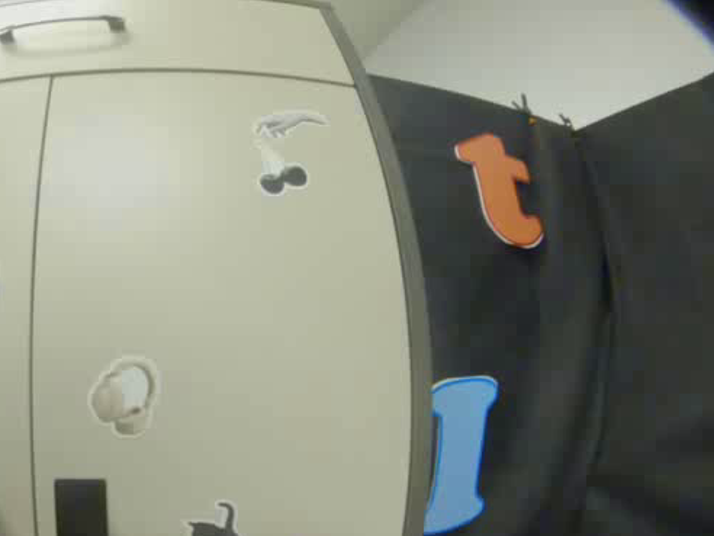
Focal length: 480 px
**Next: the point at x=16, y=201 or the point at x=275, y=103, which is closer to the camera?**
point at x=16, y=201

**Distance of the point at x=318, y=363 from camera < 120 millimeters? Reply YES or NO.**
NO.

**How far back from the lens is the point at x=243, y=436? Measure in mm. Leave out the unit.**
245

